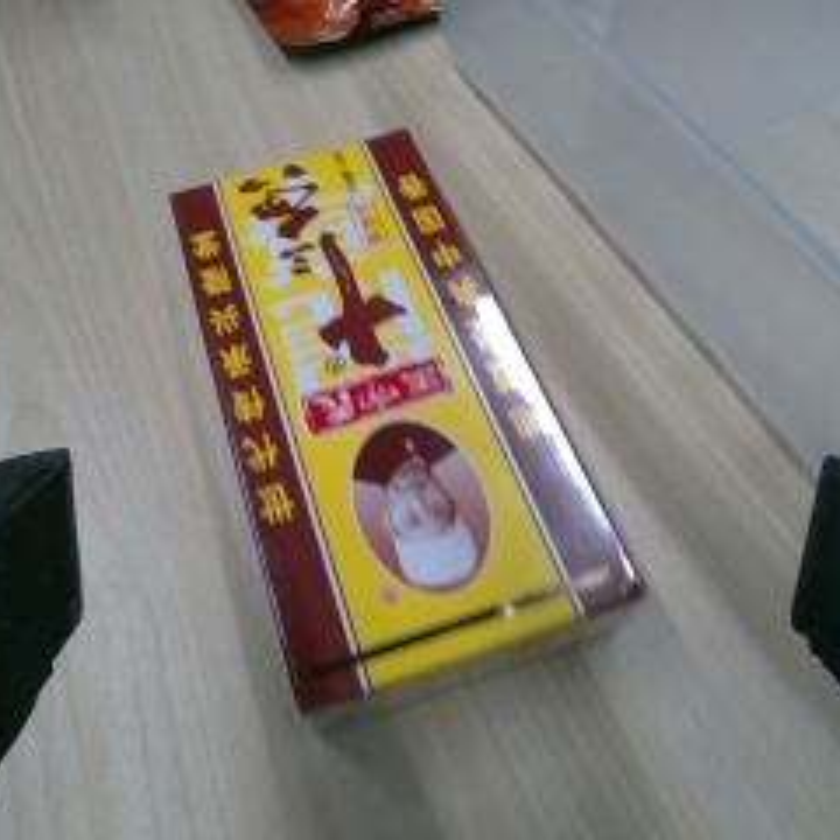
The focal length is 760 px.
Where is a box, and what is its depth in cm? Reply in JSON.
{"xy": [439, 547], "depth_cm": 12.6}
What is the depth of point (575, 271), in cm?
18.5
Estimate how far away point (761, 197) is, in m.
0.123
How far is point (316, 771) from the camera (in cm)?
13.4
